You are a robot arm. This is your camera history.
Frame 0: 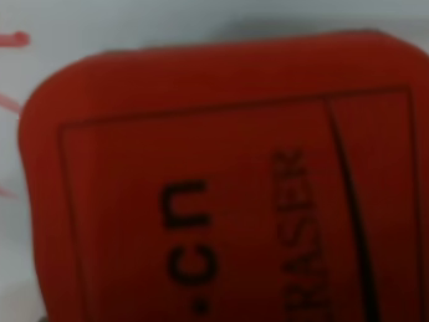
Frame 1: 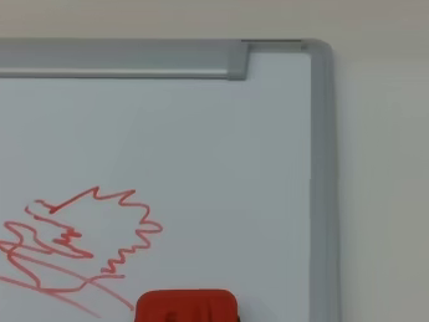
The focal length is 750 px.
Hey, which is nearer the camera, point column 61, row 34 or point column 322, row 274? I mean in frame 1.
point column 322, row 274
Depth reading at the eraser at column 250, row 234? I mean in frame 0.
8.9 centimeters
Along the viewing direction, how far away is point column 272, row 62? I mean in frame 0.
8.9 centimeters
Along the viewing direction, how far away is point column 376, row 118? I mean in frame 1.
52.8 centimeters
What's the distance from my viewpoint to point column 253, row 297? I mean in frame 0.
9.0 centimeters
